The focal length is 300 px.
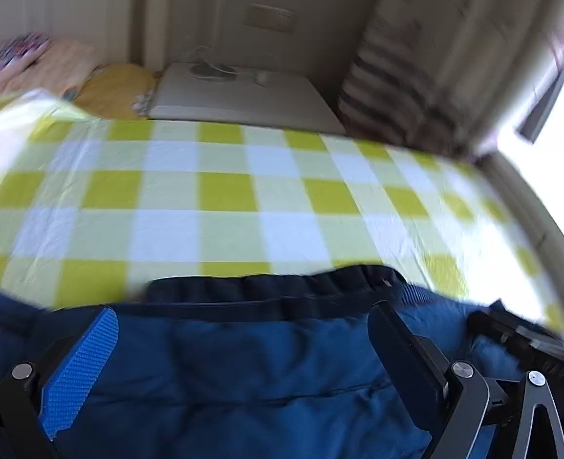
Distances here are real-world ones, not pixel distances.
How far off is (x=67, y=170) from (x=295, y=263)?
0.244 m

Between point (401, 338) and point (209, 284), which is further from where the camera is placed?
point (209, 284)

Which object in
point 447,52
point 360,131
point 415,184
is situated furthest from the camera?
point 360,131

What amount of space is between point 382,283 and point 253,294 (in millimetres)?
99

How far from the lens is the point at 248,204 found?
283 mm

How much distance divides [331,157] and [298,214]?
0.126 m

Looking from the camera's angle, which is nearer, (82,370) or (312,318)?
(82,370)

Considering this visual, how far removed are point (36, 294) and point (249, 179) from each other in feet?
0.745

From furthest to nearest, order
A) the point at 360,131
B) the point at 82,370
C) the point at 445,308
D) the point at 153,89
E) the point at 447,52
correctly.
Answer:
1. the point at 360,131
2. the point at 153,89
3. the point at 447,52
4. the point at 445,308
5. the point at 82,370

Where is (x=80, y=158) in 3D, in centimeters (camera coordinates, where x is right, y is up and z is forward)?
(-21.1, 7.6, 26.2)

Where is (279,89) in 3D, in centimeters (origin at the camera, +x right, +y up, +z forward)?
(0.2, 43.0, 86.4)

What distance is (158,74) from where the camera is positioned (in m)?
0.828

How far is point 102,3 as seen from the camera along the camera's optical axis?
61.8 cm

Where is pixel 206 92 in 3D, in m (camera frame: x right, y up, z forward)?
(-0.197, 0.371, 0.742)

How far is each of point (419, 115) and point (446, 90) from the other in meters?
0.107

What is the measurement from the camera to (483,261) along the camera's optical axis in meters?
0.335

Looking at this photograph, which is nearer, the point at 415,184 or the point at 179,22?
the point at 415,184

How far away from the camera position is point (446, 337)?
183 mm

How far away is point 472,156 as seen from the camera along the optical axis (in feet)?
1.652

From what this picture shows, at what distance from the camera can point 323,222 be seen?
293 mm

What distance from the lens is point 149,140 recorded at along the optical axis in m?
0.310

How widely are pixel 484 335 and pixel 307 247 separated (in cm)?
17.2

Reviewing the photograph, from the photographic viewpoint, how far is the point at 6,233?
182 mm
